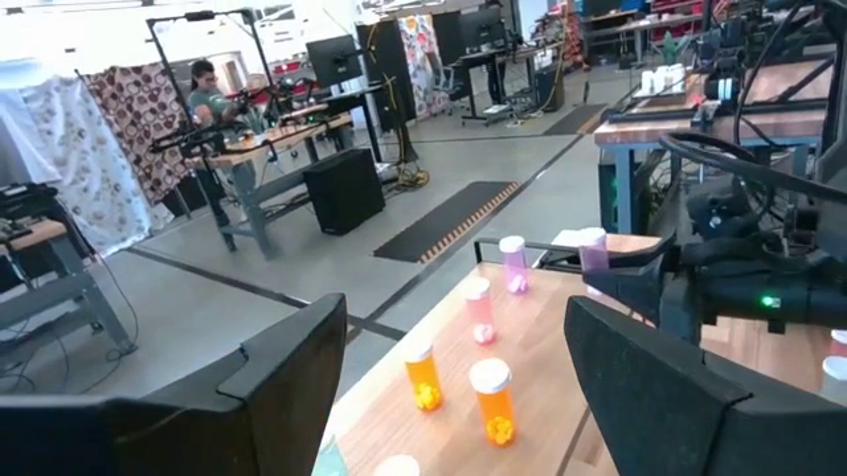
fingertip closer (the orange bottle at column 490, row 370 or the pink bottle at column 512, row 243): The orange bottle
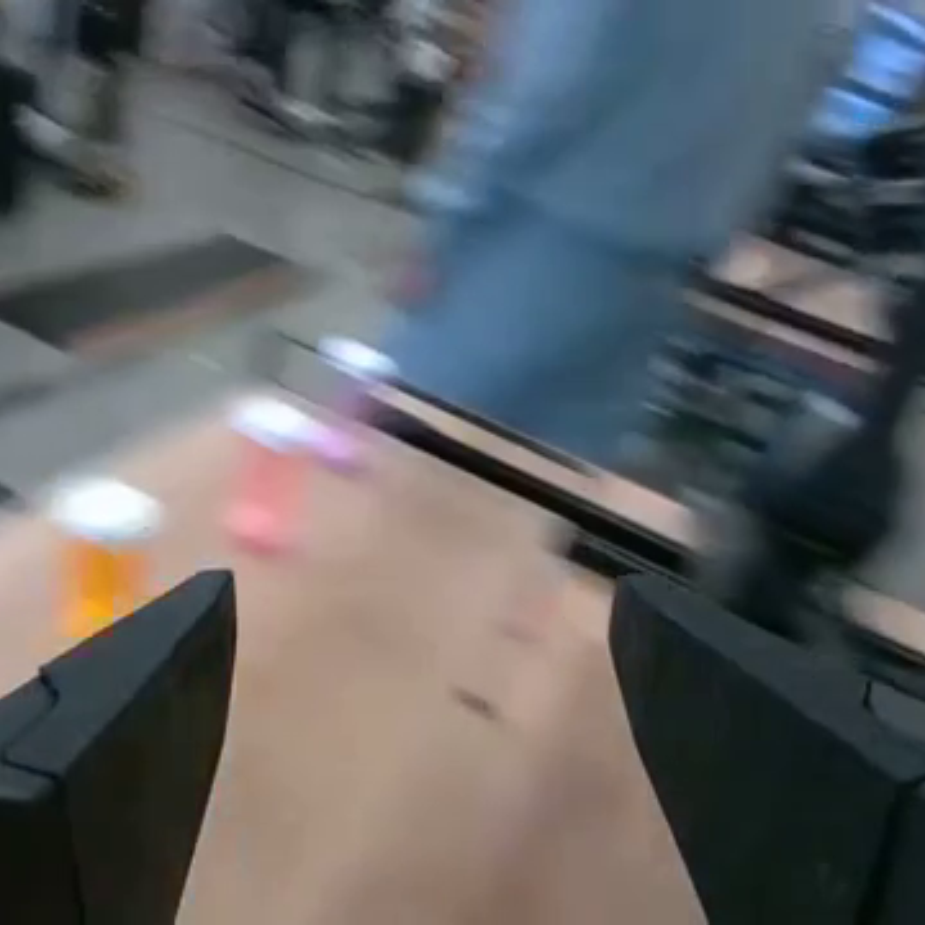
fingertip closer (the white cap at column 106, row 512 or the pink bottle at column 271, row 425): The white cap
